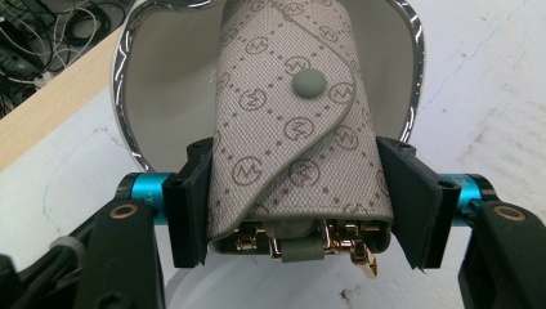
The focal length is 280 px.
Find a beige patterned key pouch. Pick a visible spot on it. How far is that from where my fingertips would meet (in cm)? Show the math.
Where the fingertips would meet: at (298, 170), depth ≈ 11.2 cm
Beige patterned key pouch: at (298, 171), depth ≈ 8.8 cm
Ahead = object depth - fingertip depth = 8.8 - 11.2 = -2.4 cm
Right of the fingertips ≈ -0.2 cm
Down from the fingertips ≈ -0.1 cm
Distance = √(ahead² + right² + down²) = √((-2.4)² + (-0.2)² + (-0.1)²) = 2.4 cm
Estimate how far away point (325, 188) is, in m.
0.086
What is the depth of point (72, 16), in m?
1.195
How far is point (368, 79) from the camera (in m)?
0.136
